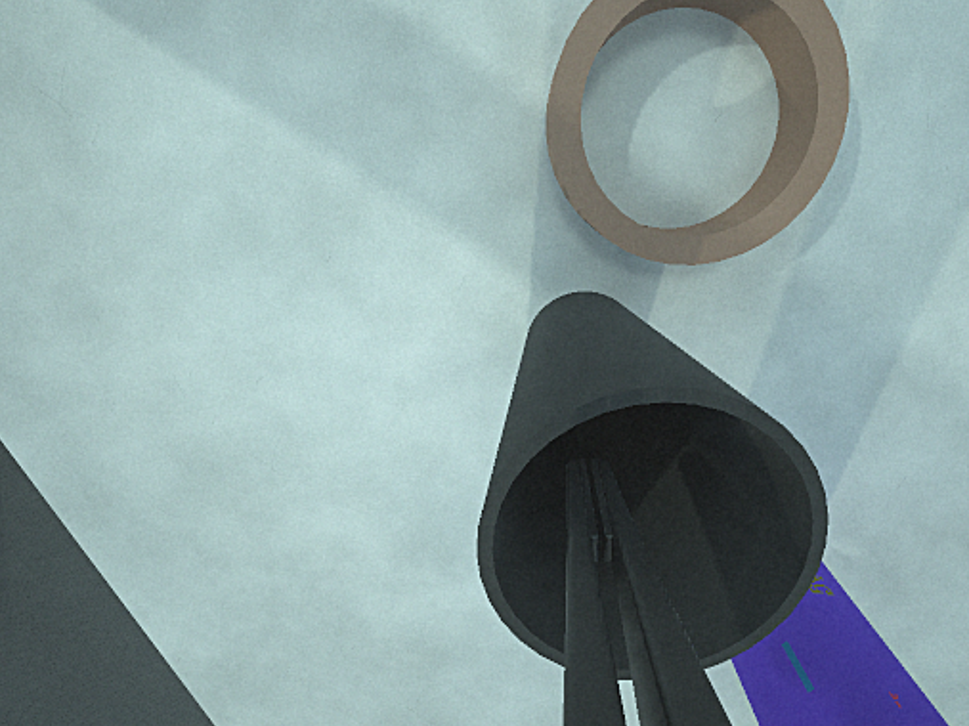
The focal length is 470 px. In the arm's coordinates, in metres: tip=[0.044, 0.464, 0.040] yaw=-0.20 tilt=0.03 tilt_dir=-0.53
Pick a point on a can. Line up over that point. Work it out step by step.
Can: pixel (839, 688)
Spot straight below the gripper: (555, 322)
Offset right in the picture ≈ 0.084 m
Offset up in the picture ≈ -0.095 m
Picture right, in the arm's axes = (cos(yaw), sin(yaw)) = (cos(-0.20), sin(-0.20)) = (0.980, -0.199)
Picture up, in the arm's axes = (-sin(yaw), cos(yaw)) = (0.199, 0.980)
Move = offset right · picture right + offset up · picture up = 0.084 · (0.980, -0.199) + (-0.095) · (0.199, 0.980) = (0.063, -0.110) m
Goal = tip + move = (0.044, 0.464) + (0.063, -0.110) = (0.107, 0.354) m
Distance to move = √(0.063² + (-0.110)²) = 0.127 m
Lined up before the move (within 0.02 m)? 0.127 ≥ 0.02, so no
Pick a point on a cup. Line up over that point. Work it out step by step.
Cup: pixel (671, 474)
Spot straight below the gripper: (555, 322)
Offset right in the picture ≈ 0.031 m
Offset up in the picture ≈ -0.029 m
Picture right, in the arm's axes = (cos(yaw), sin(yaw)) = (cos(-0.20), sin(-0.20)) = (0.980, -0.199)
Picture up, in the arm's axes = (-sin(yaw), cos(yaw)) = (0.199, 0.980)
Move = offset right · picture right + offset up · picture up = 0.031 · (0.980, -0.199) + (-0.029) · (0.199, 0.980) = (0.025, -0.035) m
Goal = tip + move = (0.044, 0.464) + (0.025, -0.035) = (0.069, 0.429) m
Distance to move = √(0.025² + (-0.035)²) = 0.043 m
Lined up before the move (within 0.02 m)? 0.043 ≥ 0.02, so no
